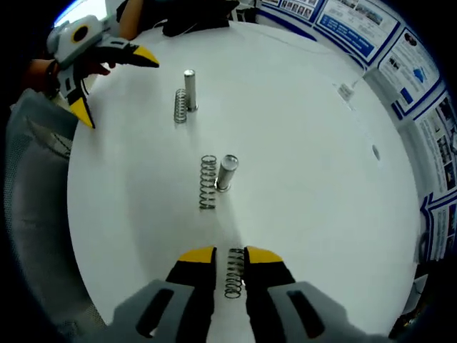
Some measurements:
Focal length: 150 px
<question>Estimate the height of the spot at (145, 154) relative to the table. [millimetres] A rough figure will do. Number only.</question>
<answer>0</answer>
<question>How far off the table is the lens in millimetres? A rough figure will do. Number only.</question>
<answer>147</answer>
